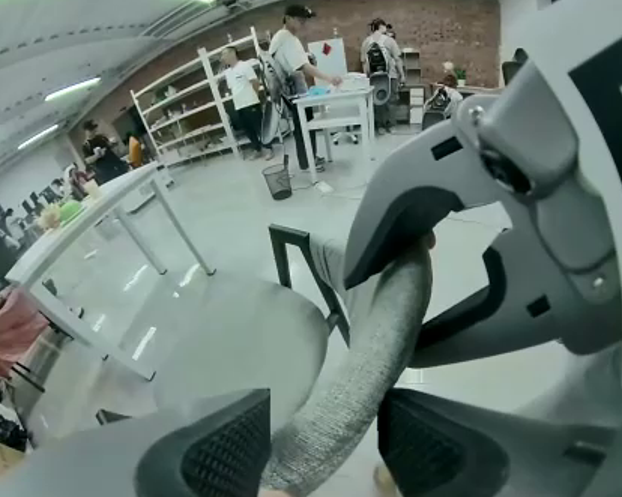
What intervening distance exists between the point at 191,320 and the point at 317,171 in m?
1.96

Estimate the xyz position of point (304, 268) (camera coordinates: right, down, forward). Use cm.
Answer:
(-4.1, 11.5, 133.7)

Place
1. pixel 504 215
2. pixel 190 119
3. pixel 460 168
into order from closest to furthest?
pixel 460 168, pixel 504 215, pixel 190 119

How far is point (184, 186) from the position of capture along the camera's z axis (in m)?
3.33

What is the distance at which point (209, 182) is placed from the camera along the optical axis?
3.12m

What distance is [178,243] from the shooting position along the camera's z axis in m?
1.93

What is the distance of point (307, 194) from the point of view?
2.10m

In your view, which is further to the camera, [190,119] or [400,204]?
[190,119]

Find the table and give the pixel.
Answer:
[93,215]

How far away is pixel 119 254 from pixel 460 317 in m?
2.99

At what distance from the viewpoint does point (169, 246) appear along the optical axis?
1930mm

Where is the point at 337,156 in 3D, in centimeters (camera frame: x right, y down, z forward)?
(32.0, -115.3, 275.8)

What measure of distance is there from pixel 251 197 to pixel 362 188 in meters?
1.13

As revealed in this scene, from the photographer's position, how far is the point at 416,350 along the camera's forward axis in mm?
114

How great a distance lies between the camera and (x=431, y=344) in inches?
4.21

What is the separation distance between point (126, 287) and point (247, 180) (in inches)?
70.73

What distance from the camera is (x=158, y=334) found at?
1.15m

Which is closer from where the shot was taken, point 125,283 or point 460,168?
point 460,168
